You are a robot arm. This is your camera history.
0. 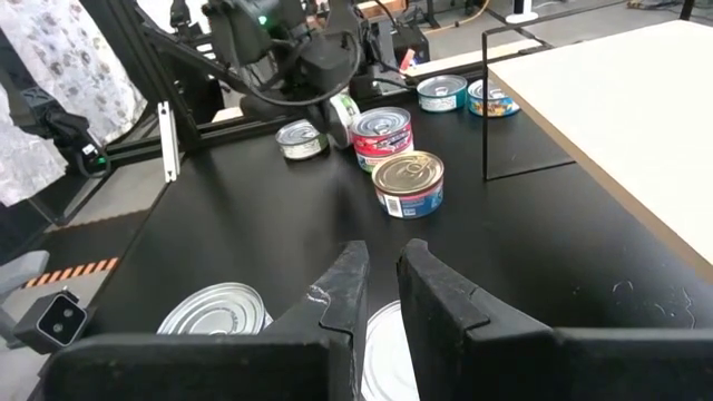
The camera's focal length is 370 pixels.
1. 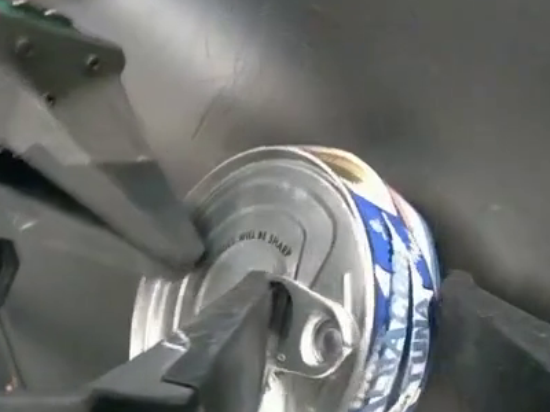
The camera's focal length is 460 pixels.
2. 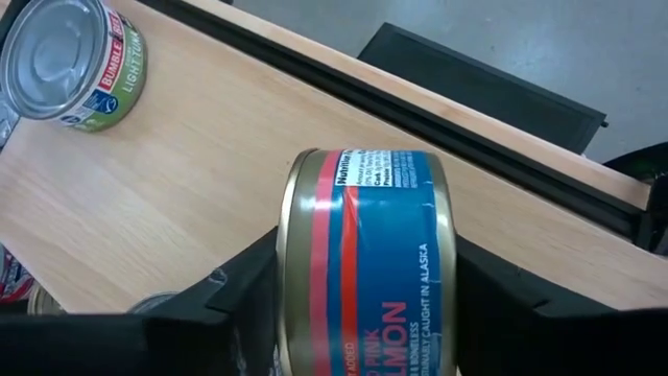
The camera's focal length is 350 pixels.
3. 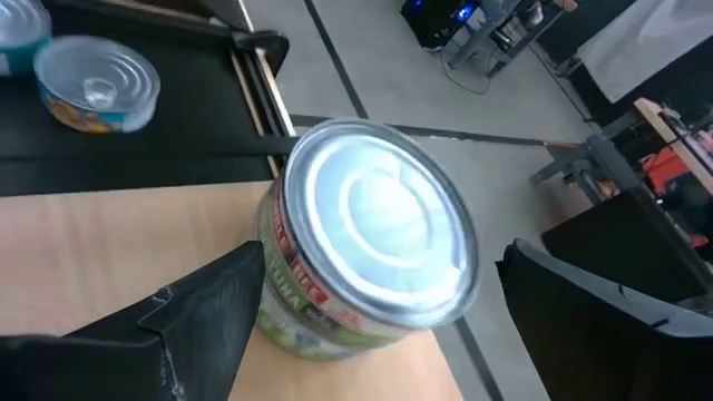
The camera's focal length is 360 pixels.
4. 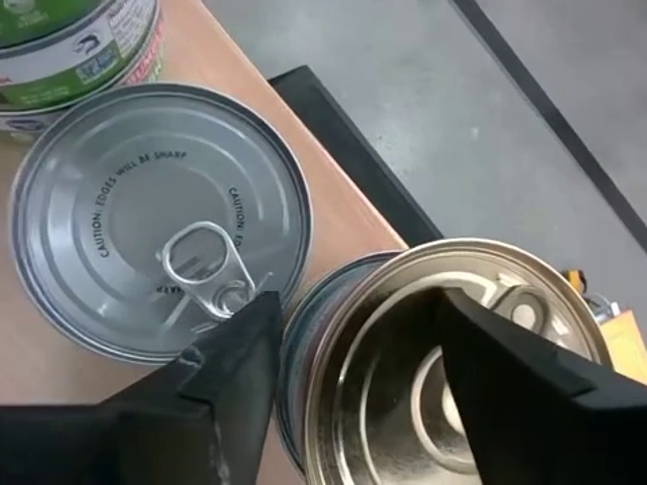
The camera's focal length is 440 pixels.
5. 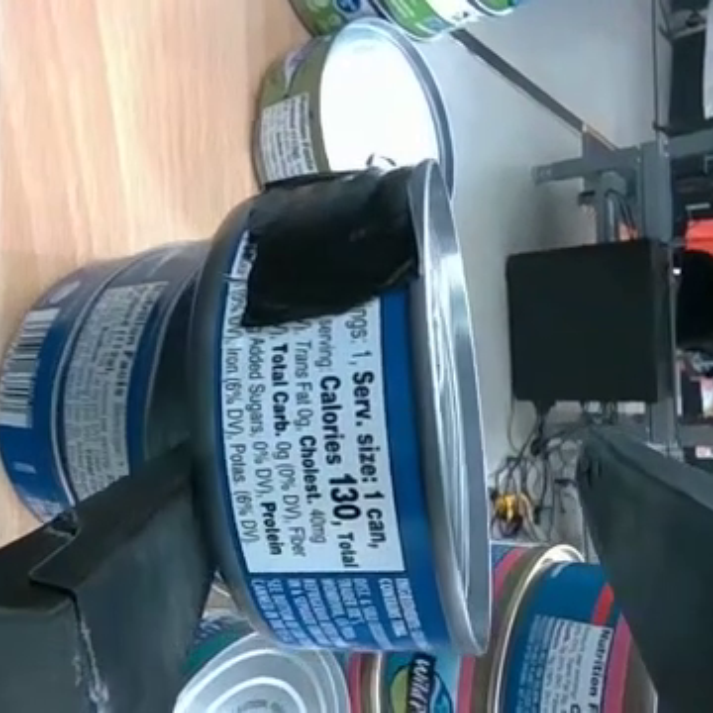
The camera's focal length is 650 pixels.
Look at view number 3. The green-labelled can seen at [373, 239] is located 0.013 metres from the end effector's fingertips.
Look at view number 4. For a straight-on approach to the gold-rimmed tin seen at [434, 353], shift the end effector 0.014 metres right and 0.005 metres down.
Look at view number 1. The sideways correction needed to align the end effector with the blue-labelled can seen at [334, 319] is 0.008 metres left.
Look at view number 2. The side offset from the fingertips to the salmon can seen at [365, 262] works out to 0.003 metres left.
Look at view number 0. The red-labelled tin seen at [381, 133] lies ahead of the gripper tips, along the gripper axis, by 0.390 metres.
